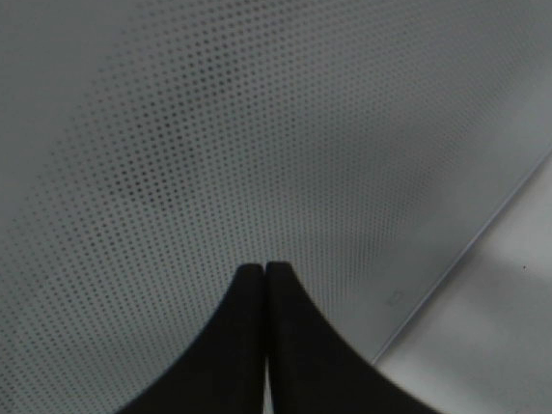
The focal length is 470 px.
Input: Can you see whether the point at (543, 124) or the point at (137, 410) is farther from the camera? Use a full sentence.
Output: In this photo, of the point at (543, 124) and the point at (137, 410), the more distant one is the point at (543, 124).
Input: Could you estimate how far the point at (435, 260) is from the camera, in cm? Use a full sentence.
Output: The point at (435, 260) appears at a camera distance of 27 centimetres.
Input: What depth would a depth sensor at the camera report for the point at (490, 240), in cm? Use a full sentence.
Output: The camera's distance to the point at (490, 240) comes out to 26 centimetres.
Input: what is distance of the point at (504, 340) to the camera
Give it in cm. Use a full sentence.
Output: The depth of the point at (504, 340) is 24 centimetres.
